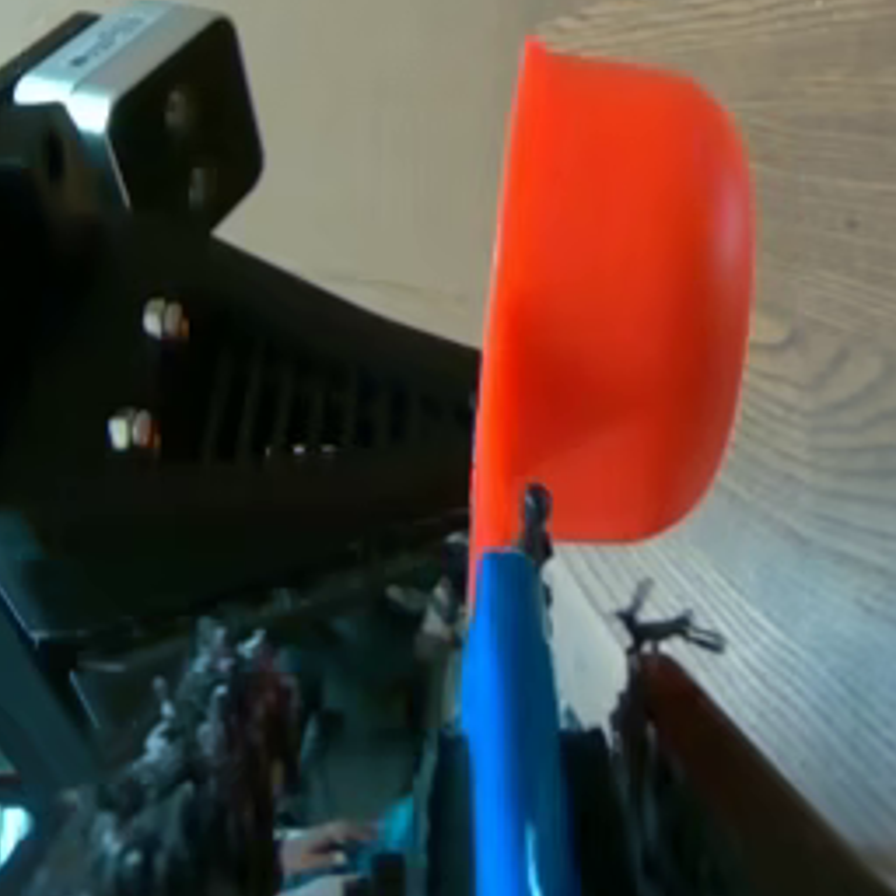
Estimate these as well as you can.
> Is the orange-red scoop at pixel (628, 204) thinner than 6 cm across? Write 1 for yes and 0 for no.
1
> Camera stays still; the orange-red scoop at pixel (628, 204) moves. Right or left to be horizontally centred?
Left
